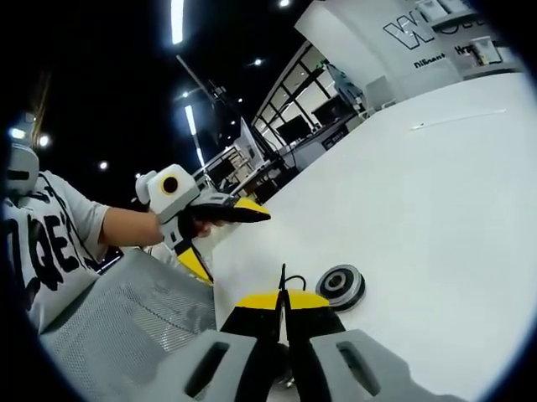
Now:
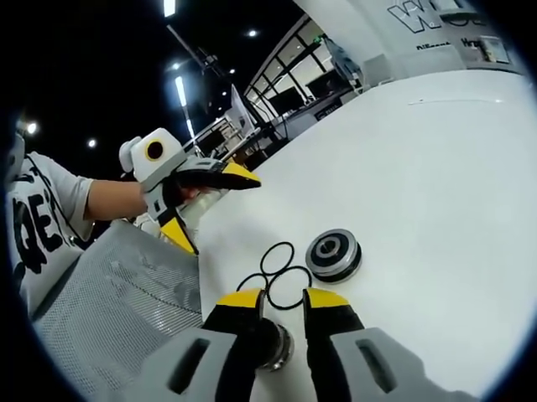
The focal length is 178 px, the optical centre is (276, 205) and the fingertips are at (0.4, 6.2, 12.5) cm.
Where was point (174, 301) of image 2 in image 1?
[189, 326]
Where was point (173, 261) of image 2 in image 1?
[188, 290]
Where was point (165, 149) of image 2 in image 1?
[180, 184]
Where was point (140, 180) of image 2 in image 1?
[156, 212]
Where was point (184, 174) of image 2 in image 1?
[198, 208]
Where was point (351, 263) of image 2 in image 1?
[356, 294]
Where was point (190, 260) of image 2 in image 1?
[204, 290]
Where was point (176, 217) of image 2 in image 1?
[192, 247]
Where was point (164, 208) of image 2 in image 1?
[180, 238]
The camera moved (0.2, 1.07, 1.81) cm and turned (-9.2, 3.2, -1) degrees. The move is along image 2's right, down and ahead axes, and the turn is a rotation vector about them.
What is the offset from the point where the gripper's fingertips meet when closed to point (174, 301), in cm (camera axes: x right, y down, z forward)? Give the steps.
Same point in image 1: (189, 326)
Lens distortion: too large to triangulate
Depth by eye ≈ 19.5 cm
Right of the camera ≈ -14.4 cm
Down from the camera ≈ 13.6 cm
Offset = (right, down, depth) - fingertips = (-14.4, 13.6, 19.5) - (0.4, 6.2, 12.5) = (-14.8, 7.4, 7.0) cm
Is that point where the fingertips would close? no
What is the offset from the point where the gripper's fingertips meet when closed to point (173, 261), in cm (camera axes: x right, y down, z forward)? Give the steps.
Same point in image 1: (188, 290)
Lens distortion: too large to triangulate
Depth by eye ≈ 26.8 cm
Right of the camera ≈ -18.5 cm
Down from the camera ≈ 10.1 cm
Offset = (right, down, depth) - fingertips = (-18.5, 10.1, 26.8) - (0.4, 6.2, 12.5) = (-18.9, 3.9, 14.3) cm
Is that point where the fingertips would close? no
